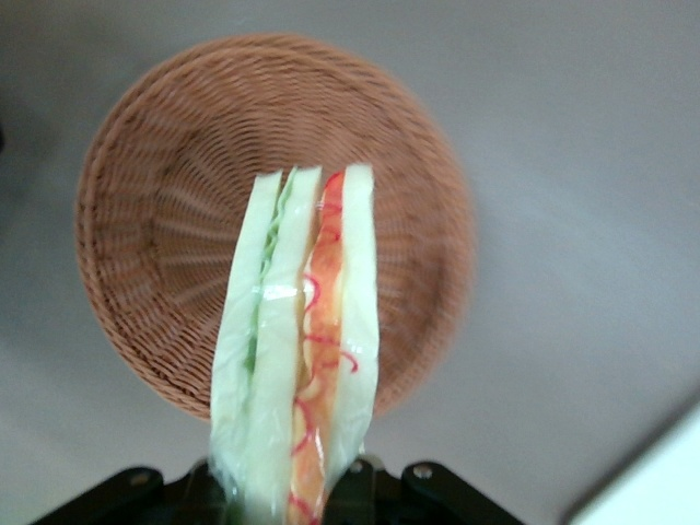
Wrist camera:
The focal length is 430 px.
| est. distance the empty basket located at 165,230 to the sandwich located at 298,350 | 0.272 meters |
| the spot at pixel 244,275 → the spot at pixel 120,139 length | 0.232 meters |
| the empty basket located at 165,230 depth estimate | 0.344 meters |
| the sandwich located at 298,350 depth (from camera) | 0.115 meters |
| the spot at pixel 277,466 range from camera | 0.102 meters |
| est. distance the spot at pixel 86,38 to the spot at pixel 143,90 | 0.108 meters |
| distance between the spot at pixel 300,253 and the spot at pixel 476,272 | 0.248 meters |
